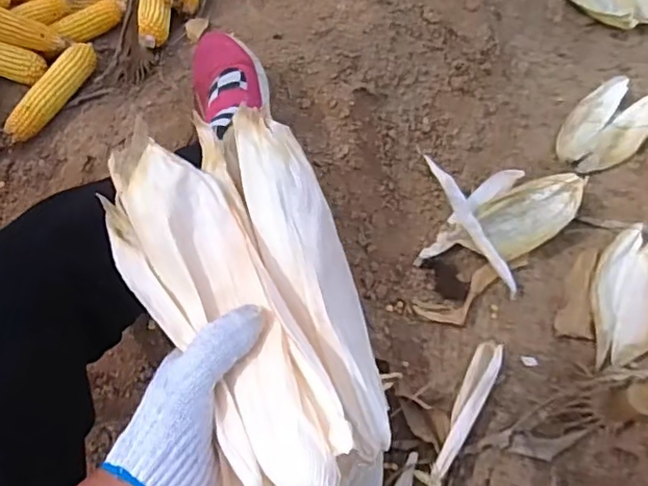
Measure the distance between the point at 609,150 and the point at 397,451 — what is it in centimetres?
57.3

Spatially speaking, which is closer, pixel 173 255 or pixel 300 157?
pixel 173 255

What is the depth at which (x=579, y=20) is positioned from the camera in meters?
1.19

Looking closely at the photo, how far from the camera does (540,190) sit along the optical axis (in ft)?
3.18

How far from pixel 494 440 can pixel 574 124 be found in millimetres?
536

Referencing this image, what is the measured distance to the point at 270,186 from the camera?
393mm

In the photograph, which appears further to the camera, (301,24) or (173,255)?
(301,24)

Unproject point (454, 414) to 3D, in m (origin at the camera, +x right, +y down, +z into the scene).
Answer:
(0.143, 0.200, 0.784)

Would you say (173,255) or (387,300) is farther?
(387,300)

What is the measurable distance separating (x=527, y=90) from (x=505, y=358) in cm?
47.1

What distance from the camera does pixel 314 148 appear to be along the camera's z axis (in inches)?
33.65

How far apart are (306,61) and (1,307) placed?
608 mm

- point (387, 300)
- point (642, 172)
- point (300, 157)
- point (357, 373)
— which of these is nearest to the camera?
point (357, 373)

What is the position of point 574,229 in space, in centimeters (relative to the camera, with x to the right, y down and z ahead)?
(34.2, -2.7, 95.9)

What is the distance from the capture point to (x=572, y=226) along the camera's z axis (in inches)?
37.97

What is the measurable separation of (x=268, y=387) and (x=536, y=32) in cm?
99.8

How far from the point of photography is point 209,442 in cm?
34.3

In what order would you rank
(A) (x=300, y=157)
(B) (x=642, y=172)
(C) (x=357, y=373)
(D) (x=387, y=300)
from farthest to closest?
(B) (x=642, y=172) → (D) (x=387, y=300) → (A) (x=300, y=157) → (C) (x=357, y=373)

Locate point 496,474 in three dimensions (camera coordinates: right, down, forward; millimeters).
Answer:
(185, 262, 778)

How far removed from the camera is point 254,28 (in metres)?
0.92

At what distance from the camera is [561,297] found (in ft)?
2.97

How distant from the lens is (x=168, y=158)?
39.3cm

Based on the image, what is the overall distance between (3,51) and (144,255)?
667mm
